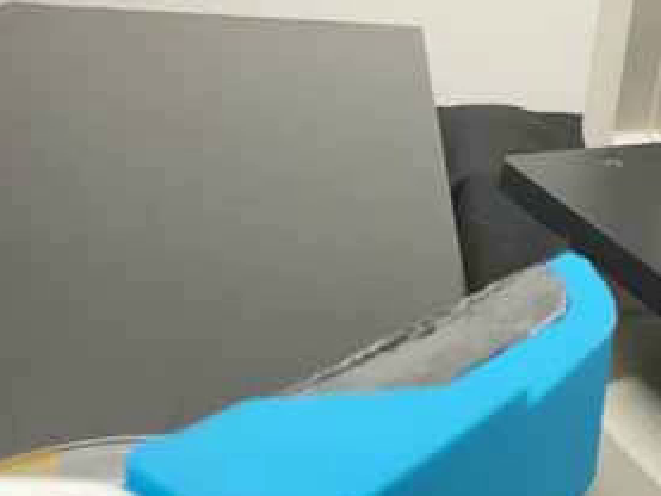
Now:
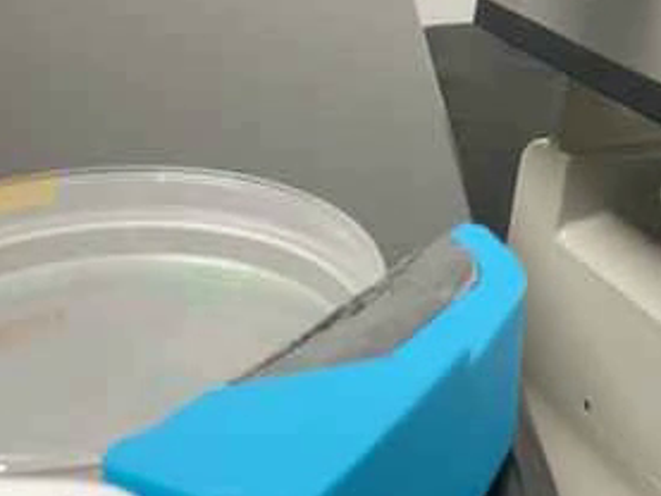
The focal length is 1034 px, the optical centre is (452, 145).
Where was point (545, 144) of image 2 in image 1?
hidden
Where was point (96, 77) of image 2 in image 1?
[116, 250]
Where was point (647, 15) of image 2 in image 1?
out of view
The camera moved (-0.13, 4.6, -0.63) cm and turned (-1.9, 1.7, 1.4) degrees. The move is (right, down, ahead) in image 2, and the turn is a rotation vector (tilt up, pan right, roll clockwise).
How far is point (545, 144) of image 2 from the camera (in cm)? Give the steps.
Match in image 1: hidden, so can't triangulate
Estimated depth ≈ 40.0 cm
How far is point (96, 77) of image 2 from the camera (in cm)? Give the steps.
Match in image 1: (116, 250)
Lens distortion: small
With the camera's turn undone = (116, 250) rotated by (1.9, -1.7, -1.4) degrees = (85, 225)
Parallax in y = 225 - 77 = 148 px
Pixels from centre = 225 - 145 = 80 px
Depth = (focal length · move down - pixels from centre · move ahead) / parallax = (1034 · 4.6 - 80 · (-0.63)) / 148 = (4756.4 - (-50.4)) / 148 = 4806.8 / 148 = 32.5 cm
